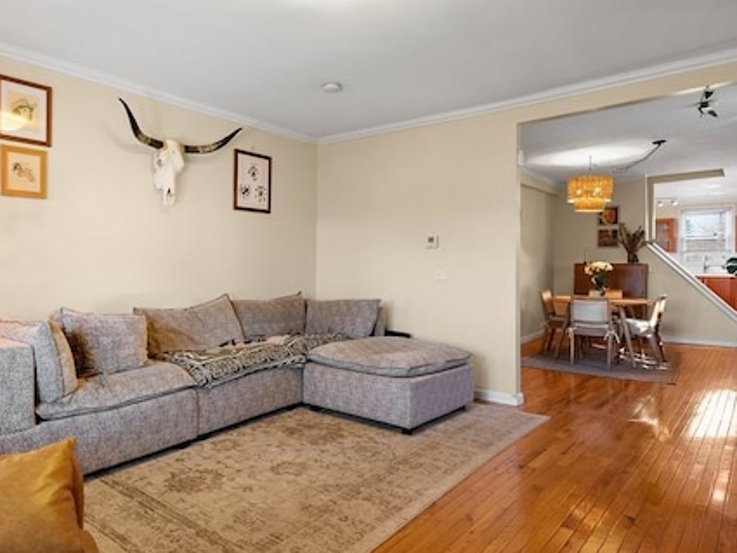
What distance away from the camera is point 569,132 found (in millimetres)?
5375

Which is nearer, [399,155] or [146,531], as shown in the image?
[146,531]

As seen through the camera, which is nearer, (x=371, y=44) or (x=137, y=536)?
(x=137, y=536)

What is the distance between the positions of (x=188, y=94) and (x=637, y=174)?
6.93 metres

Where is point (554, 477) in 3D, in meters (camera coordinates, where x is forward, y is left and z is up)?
(2.99, -1.05, -1.14)

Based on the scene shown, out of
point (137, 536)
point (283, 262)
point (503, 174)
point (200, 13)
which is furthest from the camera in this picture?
point (283, 262)

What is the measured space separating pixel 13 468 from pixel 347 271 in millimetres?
4472

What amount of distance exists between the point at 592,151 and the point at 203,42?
4.99 metres

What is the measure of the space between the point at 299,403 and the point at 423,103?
9.34 ft

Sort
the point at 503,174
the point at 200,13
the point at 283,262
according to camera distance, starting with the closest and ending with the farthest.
the point at 200,13, the point at 503,174, the point at 283,262

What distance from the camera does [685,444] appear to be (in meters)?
3.56

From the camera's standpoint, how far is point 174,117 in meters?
4.17

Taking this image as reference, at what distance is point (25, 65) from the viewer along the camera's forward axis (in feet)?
10.5

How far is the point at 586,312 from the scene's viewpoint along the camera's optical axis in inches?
230

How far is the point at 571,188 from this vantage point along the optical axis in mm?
6338

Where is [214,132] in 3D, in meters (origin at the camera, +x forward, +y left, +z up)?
(4.52, 1.47, 1.37)

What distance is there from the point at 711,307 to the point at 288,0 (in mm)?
7632

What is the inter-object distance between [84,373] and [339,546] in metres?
2.00

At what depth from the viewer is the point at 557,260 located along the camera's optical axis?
8.84 meters

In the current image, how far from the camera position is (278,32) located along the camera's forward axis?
2.97m

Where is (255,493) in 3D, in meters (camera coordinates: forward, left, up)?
(2.66, 0.60, -1.14)

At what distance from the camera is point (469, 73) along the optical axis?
370 cm

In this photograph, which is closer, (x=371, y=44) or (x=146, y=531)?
(x=146, y=531)
